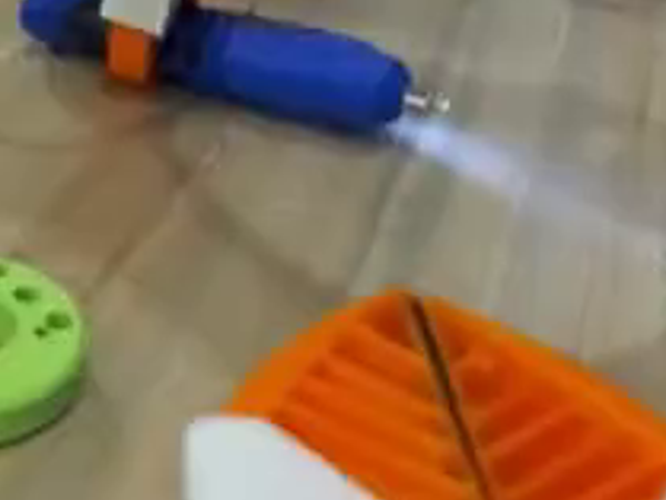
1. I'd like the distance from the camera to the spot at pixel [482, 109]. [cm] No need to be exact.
64 cm.
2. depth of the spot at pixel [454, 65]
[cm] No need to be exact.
68 cm.
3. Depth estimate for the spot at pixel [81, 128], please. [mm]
559 mm.
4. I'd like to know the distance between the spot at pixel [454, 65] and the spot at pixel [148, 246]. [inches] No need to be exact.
10 in.
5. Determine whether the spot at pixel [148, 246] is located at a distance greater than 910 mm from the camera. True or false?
False.
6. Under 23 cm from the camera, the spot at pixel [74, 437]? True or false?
False.
